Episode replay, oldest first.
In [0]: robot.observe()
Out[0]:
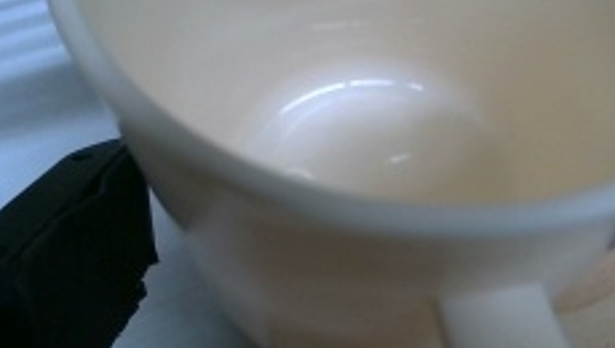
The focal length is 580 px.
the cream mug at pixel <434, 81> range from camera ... 0.143 m
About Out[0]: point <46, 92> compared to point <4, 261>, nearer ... point <4, 261>
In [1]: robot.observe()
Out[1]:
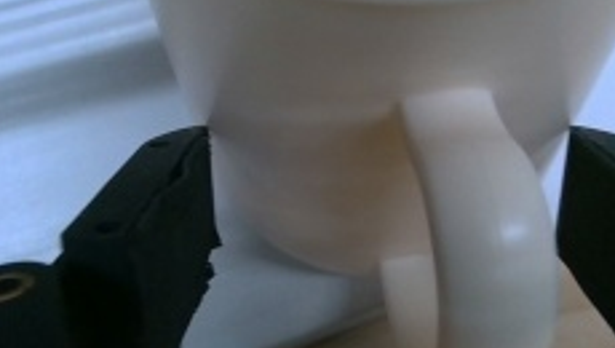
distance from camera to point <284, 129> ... 0.081 m
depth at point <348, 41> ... 0.065 m
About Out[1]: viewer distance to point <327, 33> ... 0.062 m
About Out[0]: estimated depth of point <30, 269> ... 0.068 m
